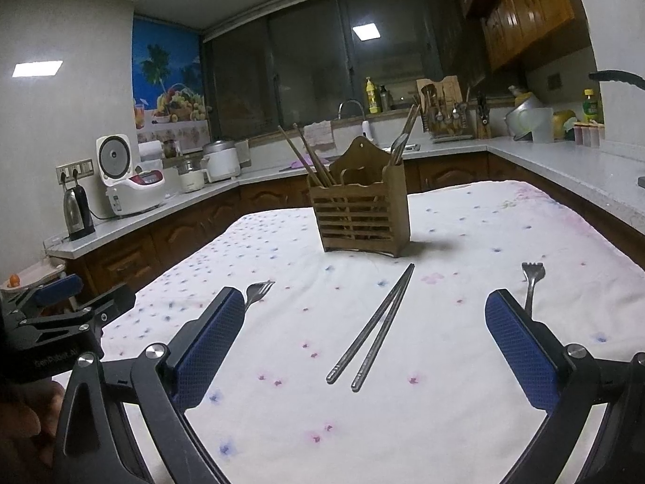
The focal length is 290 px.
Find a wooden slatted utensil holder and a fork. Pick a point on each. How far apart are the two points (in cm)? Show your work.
Wooden slatted utensil holder: pixel (363, 213), depth: about 44.4 cm
Fork: pixel (533, 270), depth: about 30.8 cm
Gap in the image plane: about 22.2 cm
Depth gap = 44.4 - 30.8 = 13.6 cm
Straight-line distance = sqrt(gap in the image plane^2 + depth gap^2) = sqrt(22.2^2 + 13.6^2) = 26.0 cm
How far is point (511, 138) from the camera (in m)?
1.515
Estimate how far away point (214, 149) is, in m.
1.807
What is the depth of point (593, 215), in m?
0.408
